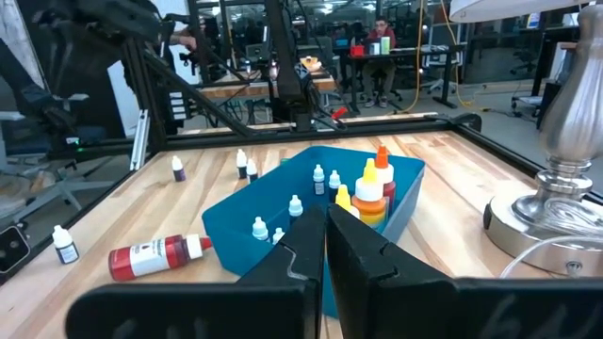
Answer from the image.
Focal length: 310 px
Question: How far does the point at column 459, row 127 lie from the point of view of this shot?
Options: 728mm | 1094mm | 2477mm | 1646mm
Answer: 728mm

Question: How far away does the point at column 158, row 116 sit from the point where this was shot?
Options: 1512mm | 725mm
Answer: 725mm

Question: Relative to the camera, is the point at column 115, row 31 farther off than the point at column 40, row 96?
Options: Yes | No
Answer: No

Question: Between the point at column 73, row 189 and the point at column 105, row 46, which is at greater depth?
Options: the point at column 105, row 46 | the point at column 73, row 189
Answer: the point at column 73, row 189

